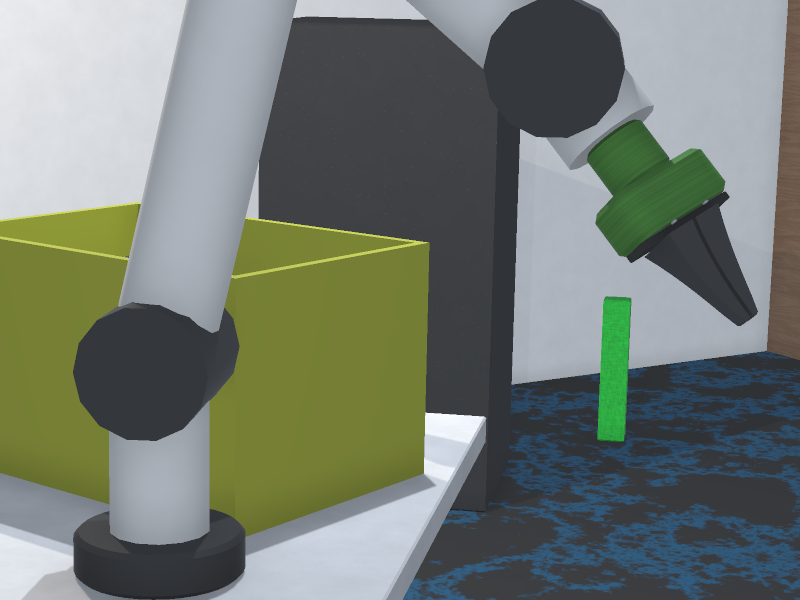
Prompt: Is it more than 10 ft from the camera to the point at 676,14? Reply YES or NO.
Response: YES

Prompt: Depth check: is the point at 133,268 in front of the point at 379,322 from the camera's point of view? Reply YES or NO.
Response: YES

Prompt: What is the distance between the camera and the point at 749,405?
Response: 15.6 ft

